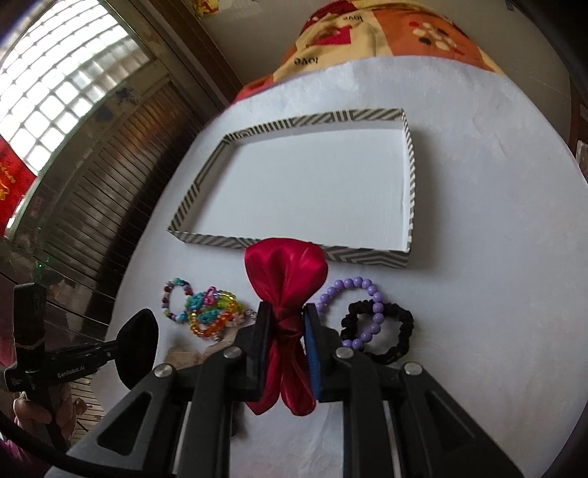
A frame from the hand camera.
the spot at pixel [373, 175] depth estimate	250 millimeters
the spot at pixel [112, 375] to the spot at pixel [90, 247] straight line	304 millimeters
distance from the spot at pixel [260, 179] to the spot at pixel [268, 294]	258 millimeters
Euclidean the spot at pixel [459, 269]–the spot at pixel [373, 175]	151 millimeters
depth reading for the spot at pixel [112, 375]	282 millimeters
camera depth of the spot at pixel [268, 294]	111 millimeters
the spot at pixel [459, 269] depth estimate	162 millimeters
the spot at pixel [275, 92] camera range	382 millimeters
